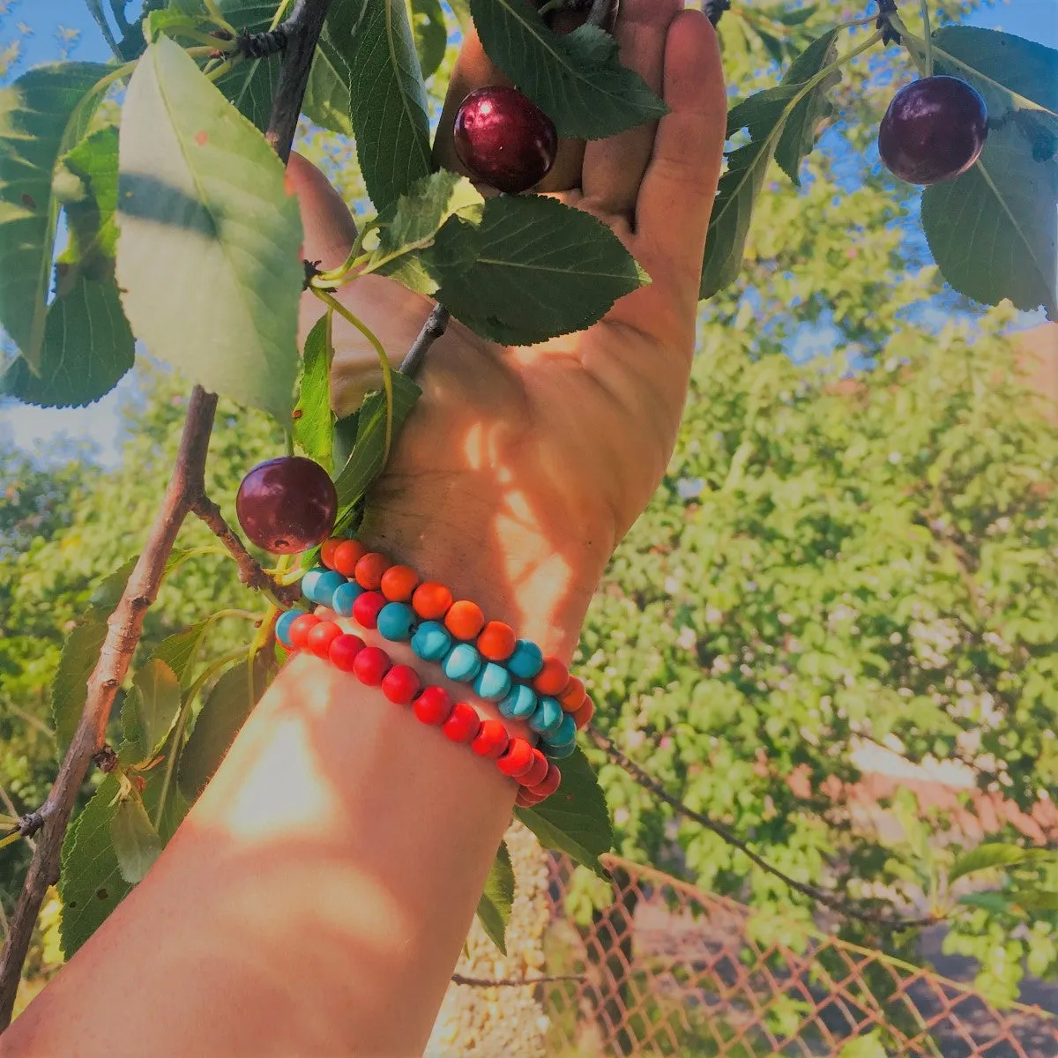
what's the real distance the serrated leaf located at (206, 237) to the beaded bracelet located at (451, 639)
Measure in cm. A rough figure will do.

11 centimetres

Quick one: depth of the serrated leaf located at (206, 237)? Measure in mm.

232 millimetres

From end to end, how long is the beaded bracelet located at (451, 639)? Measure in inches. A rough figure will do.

3 inches

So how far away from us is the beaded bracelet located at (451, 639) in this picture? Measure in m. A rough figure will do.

0.31 metres

